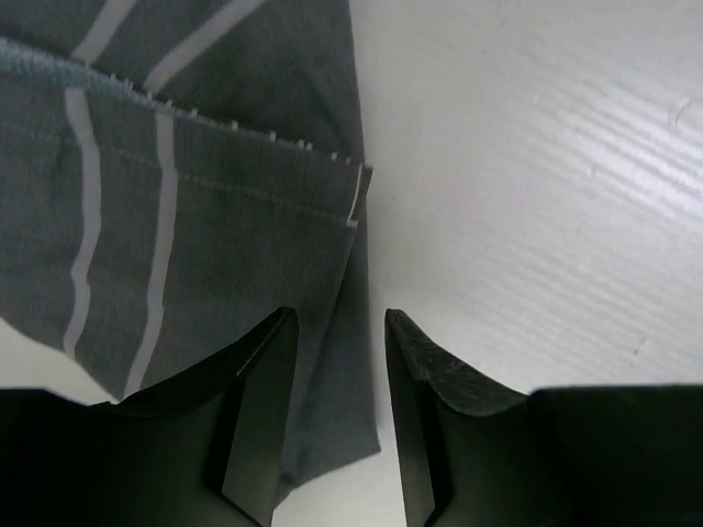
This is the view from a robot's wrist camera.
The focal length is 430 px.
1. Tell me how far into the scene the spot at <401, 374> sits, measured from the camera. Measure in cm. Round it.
10 centimetres
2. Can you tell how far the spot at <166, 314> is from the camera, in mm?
173 millimetres
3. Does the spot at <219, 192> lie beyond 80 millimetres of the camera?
Yes
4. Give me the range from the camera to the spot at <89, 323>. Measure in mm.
180 millimetres
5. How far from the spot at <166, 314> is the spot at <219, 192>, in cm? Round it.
6 centimetres
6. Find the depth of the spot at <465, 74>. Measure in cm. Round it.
14 centimetres
